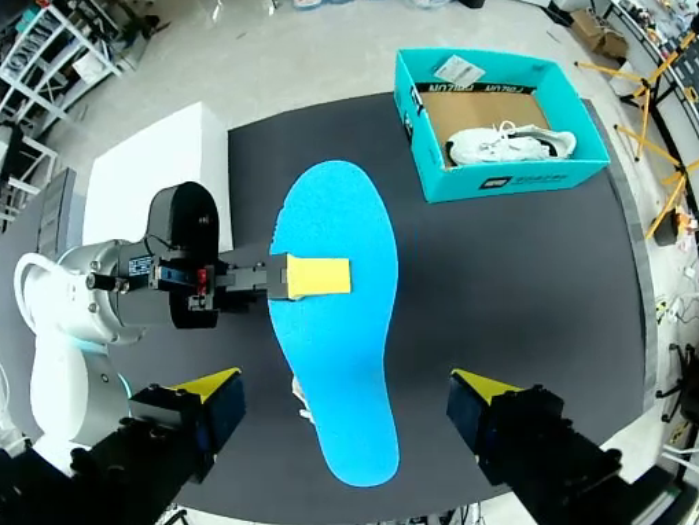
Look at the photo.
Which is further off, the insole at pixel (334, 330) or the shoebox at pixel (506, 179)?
The shoebox.
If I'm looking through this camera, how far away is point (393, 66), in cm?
149.1 centimeters.
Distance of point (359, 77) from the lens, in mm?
1494 millimeters.
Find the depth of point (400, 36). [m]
1.533 meters.
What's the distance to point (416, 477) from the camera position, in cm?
47.2 centimeters.
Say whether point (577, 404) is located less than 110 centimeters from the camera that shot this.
Yes.
